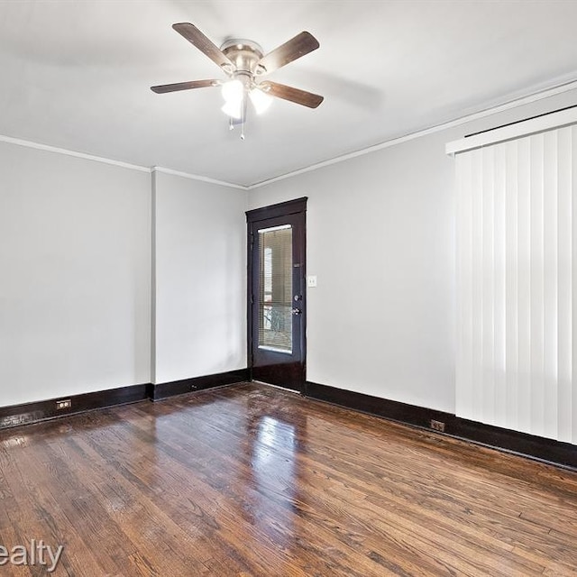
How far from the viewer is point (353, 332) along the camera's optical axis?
3963 millimetres

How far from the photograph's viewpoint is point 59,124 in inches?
129

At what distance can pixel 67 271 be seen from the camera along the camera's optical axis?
3.86 meters

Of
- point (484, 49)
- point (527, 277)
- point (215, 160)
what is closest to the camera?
point (484, 49)

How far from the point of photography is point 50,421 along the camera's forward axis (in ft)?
11.9

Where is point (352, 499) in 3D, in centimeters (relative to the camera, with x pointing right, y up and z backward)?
(37, -123, -223)

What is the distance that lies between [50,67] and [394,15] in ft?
6.83

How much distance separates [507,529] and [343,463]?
104 centimetres

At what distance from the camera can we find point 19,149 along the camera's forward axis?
3604mm

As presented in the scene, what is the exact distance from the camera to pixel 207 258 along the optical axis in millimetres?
4859

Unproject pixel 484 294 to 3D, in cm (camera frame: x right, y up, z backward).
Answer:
(150, -4, -294)

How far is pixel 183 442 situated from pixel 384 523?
1.74m

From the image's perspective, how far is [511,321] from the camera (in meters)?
2.80

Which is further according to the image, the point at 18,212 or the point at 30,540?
the point at 18,212

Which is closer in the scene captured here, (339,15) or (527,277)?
(339,15)

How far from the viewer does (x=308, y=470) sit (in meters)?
2.61

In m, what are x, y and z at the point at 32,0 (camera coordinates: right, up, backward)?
(-1.24, 1.39, -1.86)

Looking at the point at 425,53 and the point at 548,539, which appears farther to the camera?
the point at 425,53

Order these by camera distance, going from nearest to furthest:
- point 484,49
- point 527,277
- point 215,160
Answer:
point 484,49, point 527,277, point 215,160

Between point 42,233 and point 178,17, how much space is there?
8.71 feet

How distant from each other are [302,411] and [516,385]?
1958mm

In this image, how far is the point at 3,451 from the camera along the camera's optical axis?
2936 millimetres

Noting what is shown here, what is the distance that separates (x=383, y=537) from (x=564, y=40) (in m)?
2.87
